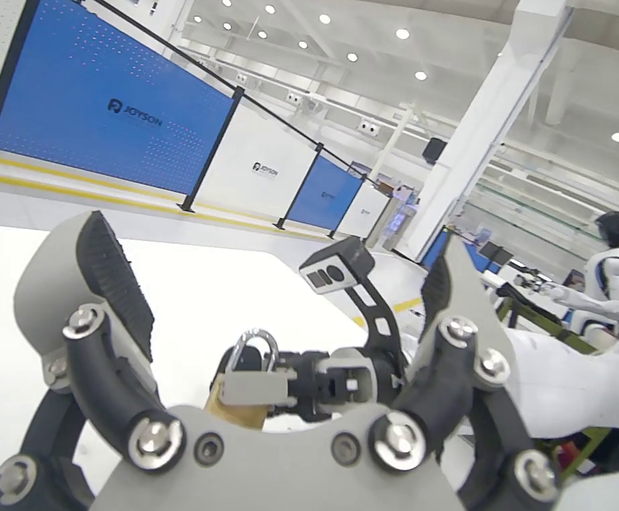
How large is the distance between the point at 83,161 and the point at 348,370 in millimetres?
2393

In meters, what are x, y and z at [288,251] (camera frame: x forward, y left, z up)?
(3.326, 0.214, 0.043)

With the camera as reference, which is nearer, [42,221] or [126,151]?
[42,221]

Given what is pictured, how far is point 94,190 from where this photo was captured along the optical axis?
206.2 cm

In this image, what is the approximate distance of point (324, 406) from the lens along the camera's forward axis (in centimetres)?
24.0

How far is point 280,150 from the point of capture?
332.4 cm

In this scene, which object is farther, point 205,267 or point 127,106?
point 127,106

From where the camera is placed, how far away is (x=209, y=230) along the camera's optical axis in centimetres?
261.5

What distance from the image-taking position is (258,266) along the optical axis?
0.805 meters

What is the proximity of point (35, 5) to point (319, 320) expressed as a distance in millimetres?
2069

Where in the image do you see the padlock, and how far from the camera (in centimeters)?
(247,382), 22.7 centimeters

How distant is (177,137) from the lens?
2.366 metres

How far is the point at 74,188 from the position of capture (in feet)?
6.235

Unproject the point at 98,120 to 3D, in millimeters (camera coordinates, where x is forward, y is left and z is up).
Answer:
(1875, 1353, 860)

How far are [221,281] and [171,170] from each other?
2.213 metres

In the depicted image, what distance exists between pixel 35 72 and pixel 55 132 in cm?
35.5

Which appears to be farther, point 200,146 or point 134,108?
point 200,146

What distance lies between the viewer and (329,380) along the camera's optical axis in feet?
0.784
